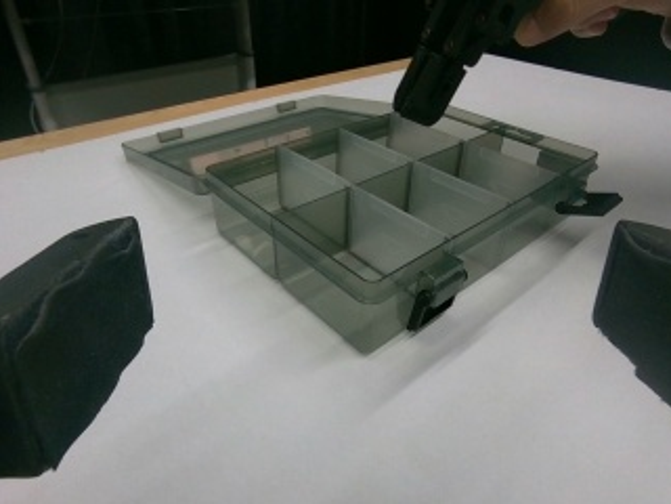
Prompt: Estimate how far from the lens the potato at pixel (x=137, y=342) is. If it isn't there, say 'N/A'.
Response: N/A

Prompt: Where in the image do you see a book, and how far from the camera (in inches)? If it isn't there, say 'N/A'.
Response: N/A

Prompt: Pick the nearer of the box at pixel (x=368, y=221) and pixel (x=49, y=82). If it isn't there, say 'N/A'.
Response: the box at pixel (x=368, y=221)

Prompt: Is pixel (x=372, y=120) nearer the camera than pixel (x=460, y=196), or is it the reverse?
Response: pixel (x=460, y=196)

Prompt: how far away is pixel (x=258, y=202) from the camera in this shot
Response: about 11.0 inches

